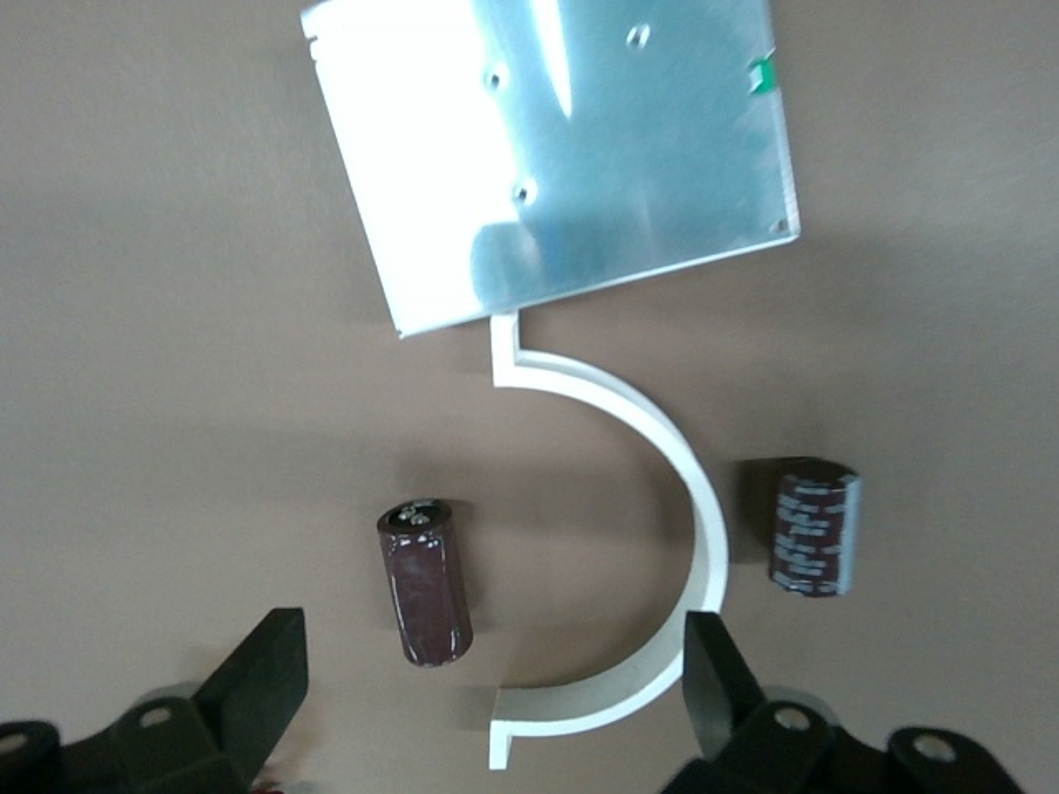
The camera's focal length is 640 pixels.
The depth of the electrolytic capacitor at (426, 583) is 25.0 cm.
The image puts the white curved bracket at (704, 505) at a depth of 23.6 cm.
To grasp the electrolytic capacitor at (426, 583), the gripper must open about 2.8 cm.
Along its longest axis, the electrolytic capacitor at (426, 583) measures 6.6 cm.
